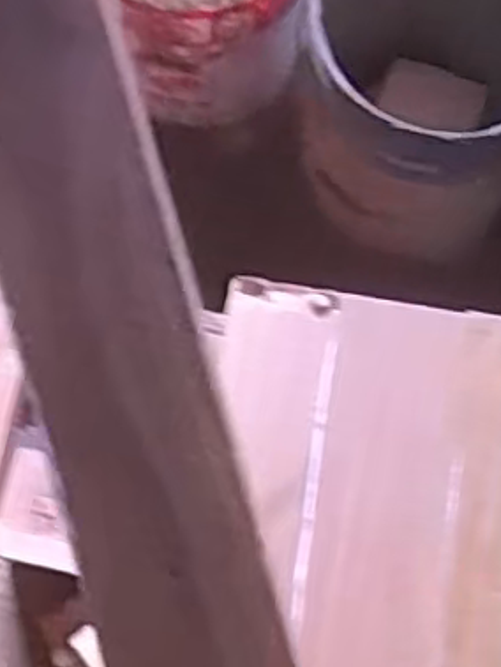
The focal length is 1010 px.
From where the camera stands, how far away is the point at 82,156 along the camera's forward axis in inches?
15.61

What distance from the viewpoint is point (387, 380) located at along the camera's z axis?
0.525 m

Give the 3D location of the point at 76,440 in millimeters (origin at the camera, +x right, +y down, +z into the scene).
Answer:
(-68, 41, 393)

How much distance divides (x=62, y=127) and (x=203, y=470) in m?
0.146

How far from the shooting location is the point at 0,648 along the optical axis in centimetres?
118.2

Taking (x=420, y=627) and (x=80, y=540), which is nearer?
(x=80, y=540)

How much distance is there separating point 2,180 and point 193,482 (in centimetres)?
14.4

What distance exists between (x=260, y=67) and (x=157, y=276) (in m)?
0.895

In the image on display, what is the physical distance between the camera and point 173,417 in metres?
0.391

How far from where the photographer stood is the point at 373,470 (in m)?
0.513

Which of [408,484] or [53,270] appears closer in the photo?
[53,270]

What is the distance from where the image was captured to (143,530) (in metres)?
0.389

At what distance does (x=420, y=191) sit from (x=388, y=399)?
64.3 centimetres

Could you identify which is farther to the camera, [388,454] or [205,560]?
[388,454]

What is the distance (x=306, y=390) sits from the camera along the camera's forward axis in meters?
0.522

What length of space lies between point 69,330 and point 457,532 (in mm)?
225

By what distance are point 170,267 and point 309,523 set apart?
0.565 ft

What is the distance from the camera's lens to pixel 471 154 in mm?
1010

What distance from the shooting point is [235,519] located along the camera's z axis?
388 mm

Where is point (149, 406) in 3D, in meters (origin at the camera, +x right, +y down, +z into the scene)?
(-0.039, 0.028, 0.392)

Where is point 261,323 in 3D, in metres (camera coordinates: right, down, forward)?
(0.006, -0.006, 0.536)
